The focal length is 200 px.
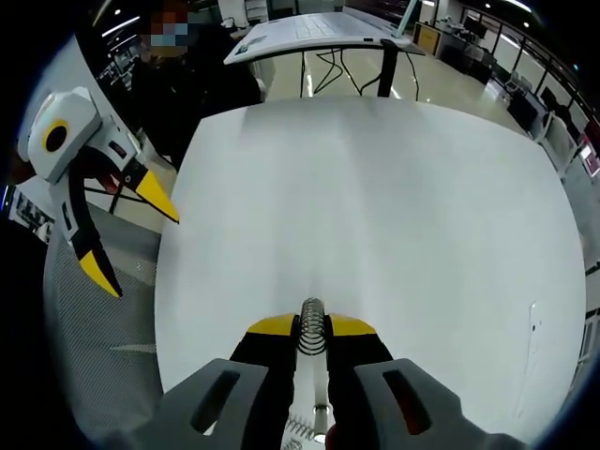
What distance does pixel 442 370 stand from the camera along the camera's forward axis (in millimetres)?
144

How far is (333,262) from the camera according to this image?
20.7cm

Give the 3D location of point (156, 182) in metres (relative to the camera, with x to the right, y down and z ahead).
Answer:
(-0.121, -0.037, 0.122)

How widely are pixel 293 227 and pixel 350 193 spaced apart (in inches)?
3.16

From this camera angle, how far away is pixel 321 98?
0.33 m

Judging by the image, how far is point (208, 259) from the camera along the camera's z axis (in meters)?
0.22

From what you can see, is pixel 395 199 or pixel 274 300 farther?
pixel 395 199

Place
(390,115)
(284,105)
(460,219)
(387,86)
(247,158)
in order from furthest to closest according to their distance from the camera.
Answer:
1. (387,86)
2. (284,105)
3. (390,115)
4. (247,158)
5. (460,219)

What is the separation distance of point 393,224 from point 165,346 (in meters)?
0.33

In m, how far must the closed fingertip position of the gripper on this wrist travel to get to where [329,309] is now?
0.07

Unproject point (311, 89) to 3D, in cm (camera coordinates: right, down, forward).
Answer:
(3.7, -129.8, 151.9)

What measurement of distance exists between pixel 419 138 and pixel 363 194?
16.9 cm

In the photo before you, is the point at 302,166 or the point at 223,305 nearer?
the point at 223,305

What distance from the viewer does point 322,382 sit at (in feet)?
0.52

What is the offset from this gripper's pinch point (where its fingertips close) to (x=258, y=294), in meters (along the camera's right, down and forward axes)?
(-0.056, 0.008, 0.072)

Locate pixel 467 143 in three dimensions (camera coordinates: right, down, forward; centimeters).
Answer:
(31.5, -16.8, 27.0)

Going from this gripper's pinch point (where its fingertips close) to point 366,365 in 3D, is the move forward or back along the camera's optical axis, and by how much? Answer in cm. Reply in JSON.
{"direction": "back", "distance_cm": 6.9}

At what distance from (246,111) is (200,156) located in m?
0.13

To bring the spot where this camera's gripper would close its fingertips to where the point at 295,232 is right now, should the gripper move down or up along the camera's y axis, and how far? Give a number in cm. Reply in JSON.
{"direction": "up", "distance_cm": 5.9}

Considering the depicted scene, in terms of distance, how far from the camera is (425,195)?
230 mm

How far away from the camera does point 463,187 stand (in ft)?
0.76

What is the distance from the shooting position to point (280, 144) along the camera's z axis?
27.9 cm

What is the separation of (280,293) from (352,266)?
0.08 metres

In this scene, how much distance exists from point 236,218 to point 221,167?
0.10m

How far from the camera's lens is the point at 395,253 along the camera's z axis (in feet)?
0.67

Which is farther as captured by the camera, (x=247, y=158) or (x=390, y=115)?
(x=390, y=115)

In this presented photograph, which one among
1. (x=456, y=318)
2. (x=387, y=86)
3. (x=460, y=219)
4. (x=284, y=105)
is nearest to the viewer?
(x=456, y=318)
